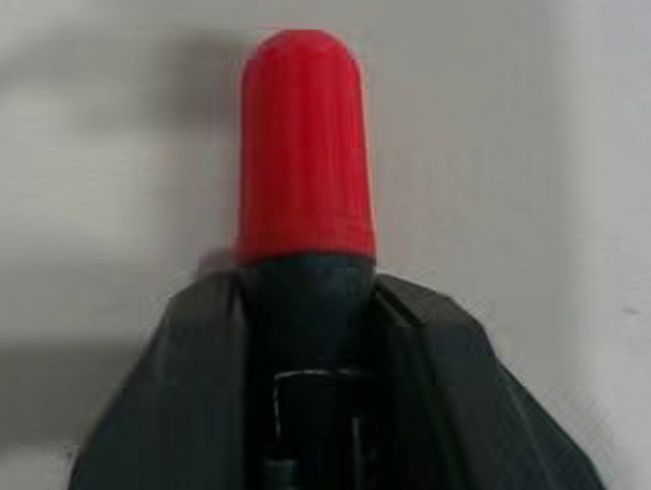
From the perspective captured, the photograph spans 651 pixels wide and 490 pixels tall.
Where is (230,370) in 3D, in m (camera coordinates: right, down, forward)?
(-0.009, 0.012, 0.072)

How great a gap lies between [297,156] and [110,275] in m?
0.034

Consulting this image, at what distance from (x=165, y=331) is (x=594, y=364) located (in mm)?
66

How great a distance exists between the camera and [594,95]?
12.2 centimetres

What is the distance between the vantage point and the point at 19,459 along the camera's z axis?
9.7cm

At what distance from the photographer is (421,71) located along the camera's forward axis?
0.119 m

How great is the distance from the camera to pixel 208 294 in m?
0.087

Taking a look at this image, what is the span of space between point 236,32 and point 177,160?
0.92 inches

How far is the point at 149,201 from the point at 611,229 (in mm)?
70

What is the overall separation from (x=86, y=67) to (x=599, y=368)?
8.9cm

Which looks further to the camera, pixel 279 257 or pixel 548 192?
pixel 548 192

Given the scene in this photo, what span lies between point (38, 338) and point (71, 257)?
1.3cm

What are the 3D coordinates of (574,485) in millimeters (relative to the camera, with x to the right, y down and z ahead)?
(21, 21, 66)

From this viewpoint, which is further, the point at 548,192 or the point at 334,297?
the point at 548,192

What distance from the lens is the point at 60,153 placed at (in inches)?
4.23

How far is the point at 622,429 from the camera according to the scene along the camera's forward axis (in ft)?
0.355

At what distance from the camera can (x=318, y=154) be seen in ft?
0.303

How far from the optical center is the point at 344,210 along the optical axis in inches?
3.59

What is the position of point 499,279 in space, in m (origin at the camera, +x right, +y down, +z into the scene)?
(0.026, 0.005, 0.112)

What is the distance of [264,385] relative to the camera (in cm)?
8.7
